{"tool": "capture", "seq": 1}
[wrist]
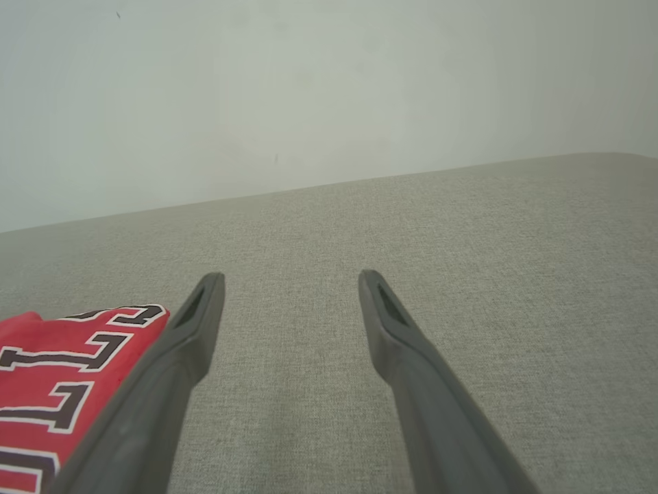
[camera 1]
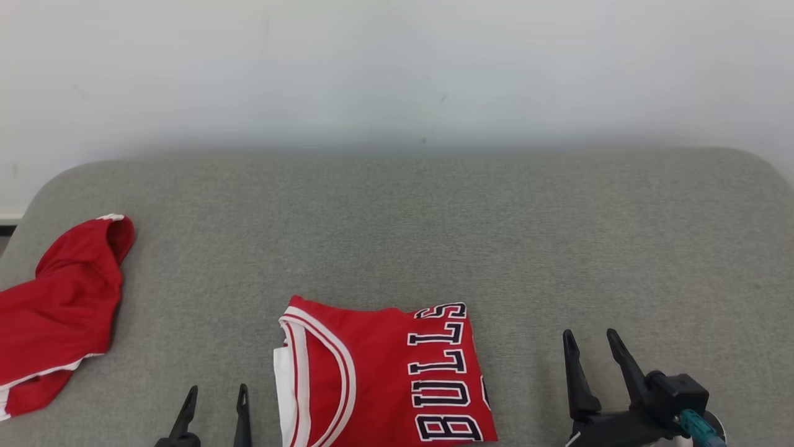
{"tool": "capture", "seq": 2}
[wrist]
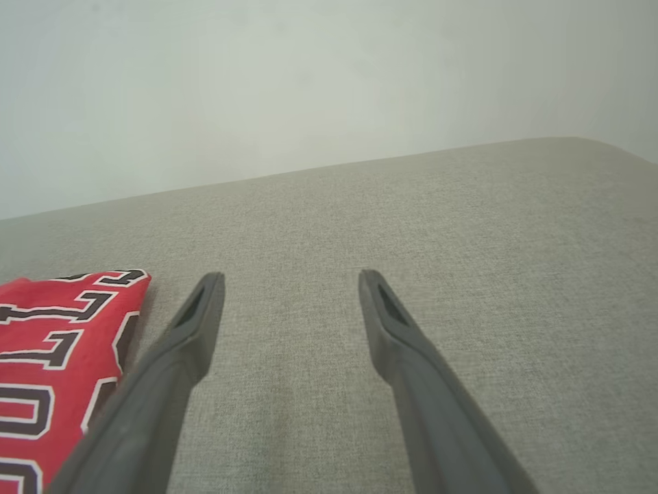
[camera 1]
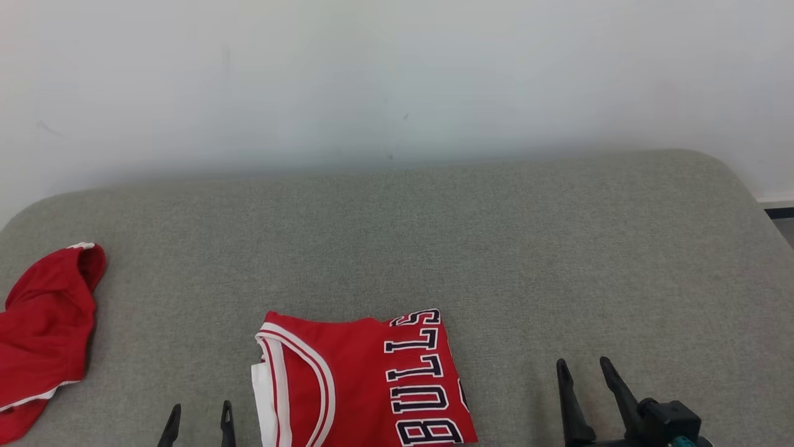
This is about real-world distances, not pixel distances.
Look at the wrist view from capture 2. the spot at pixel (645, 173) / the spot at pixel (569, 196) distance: 10.9 centimetres.
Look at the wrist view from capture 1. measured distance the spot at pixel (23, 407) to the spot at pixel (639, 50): 78.6 centimetres.
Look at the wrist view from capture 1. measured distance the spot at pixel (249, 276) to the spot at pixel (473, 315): 16.1 centimetres.
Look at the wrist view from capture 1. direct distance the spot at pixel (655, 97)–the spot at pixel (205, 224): 68.6 centimetres.
